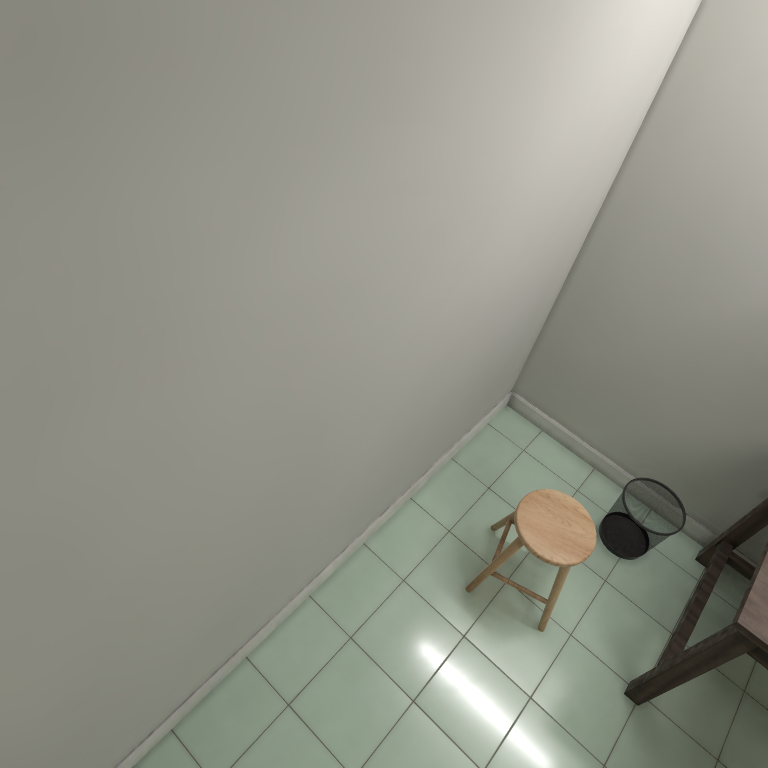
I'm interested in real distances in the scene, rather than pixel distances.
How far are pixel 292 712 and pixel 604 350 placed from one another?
5.955 feet

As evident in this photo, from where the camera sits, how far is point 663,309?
2.174m

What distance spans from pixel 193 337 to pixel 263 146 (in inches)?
11.18

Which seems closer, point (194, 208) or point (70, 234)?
point (70, 234)

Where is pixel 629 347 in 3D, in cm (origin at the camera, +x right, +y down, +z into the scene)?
(99.4, -14.8, 235.2)

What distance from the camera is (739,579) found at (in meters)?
2.521

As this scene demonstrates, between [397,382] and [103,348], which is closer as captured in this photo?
[103,348]

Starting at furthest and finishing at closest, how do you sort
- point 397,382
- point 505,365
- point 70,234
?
point 505,365 → point 397,382 → point 70,234

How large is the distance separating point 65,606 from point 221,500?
328 mm

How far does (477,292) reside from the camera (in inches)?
65.24

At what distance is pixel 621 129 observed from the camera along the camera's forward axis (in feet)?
5.832

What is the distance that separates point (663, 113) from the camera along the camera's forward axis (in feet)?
6.050

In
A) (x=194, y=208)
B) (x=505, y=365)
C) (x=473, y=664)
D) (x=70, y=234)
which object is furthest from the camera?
(x=505, y=365)

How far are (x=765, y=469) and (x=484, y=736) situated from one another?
56.76 inches

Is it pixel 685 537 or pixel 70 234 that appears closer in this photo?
pixel 70 234

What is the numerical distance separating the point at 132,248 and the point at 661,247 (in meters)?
1.919

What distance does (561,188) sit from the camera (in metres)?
1.678

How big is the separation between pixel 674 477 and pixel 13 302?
258.6 cm

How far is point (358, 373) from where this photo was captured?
1.358 meters

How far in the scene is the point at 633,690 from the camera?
2.085 m

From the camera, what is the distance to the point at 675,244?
202.5 cm

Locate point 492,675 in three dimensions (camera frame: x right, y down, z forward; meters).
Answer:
(0.394, 1.060, 2.112)

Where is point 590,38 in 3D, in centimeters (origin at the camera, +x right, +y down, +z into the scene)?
(44.2, -73.9, 124.3)
